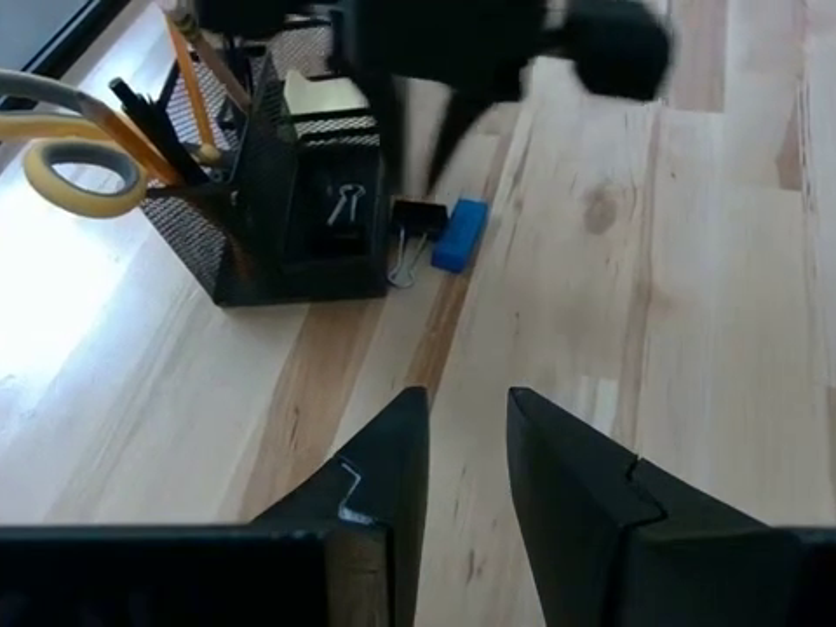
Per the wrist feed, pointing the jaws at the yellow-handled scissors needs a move up.
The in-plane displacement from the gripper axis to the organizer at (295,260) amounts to 8.5 cm left and 2.3 cm down.
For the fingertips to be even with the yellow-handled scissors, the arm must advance 13.7 cm.
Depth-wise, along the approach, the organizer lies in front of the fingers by 21.4 cm.
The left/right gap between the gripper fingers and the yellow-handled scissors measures 14.4 cm left.
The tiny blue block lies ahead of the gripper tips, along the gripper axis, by 23.3 cm.
